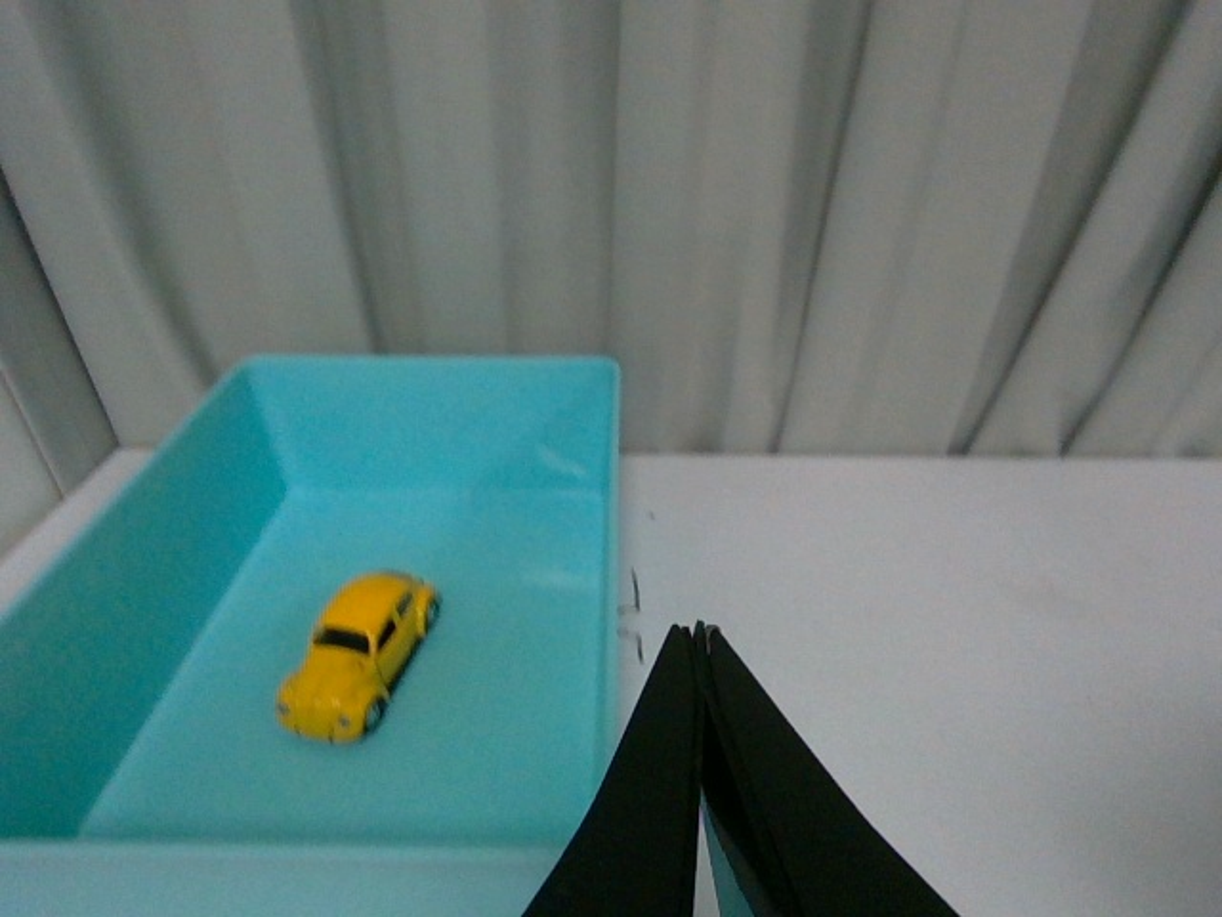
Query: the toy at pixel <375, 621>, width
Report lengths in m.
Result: 0.047 m
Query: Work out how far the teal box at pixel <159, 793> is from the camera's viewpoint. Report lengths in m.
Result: 0.346 m
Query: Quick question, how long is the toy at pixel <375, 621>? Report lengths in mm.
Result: 91 mm
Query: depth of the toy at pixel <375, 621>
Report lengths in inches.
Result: 14.8 in
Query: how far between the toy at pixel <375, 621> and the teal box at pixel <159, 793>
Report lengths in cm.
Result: 12.0 cm
